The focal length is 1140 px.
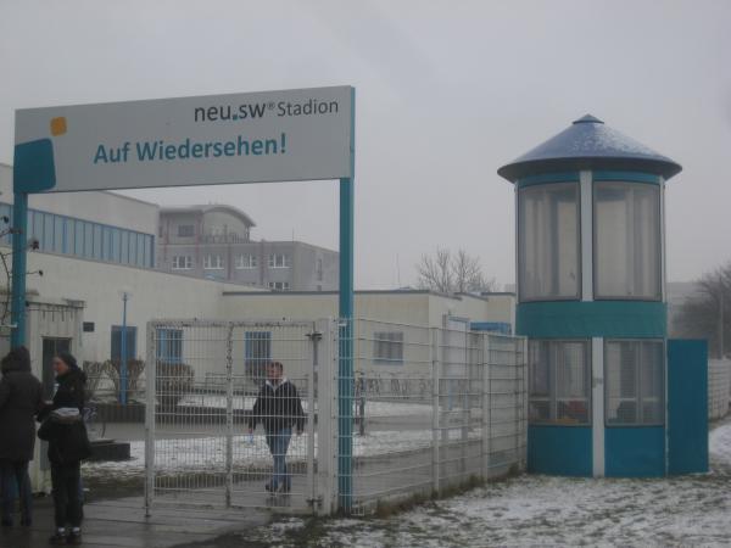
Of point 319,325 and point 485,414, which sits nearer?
point 319,325

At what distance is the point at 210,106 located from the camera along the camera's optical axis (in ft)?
43.2

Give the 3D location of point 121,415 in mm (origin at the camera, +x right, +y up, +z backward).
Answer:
(-6085, -3536, -28391)

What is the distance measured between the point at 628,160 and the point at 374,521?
26.1ft

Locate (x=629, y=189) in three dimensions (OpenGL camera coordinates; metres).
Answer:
(4.04, 1.30, -17.45)

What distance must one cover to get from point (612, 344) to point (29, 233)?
3387cm

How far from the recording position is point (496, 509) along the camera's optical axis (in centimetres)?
1301

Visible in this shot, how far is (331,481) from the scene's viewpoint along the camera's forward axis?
11.9 meters

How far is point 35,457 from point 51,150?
3702 millimetres

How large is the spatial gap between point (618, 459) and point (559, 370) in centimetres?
157

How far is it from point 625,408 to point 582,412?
0.64 metres

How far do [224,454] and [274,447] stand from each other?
0.56 meters

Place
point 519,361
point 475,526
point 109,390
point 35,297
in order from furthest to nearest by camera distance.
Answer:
point 109,390 → point 519,361 → point 35,297 → point 475,526

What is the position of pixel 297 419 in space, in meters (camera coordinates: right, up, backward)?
(-0.71, -1.53, -12.00)

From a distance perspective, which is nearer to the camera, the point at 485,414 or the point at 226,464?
the point at 226,464

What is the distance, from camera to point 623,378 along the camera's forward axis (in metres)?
17.1

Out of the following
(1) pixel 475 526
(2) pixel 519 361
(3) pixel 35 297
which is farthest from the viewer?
(2) pixel 519 361

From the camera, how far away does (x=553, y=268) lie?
695 inches

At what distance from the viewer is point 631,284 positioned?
56.7ft

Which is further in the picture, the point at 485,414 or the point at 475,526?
the point at 485,414

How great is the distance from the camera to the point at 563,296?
17.3 meters

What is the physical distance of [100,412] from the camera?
89.0 feet

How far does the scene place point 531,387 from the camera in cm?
1759
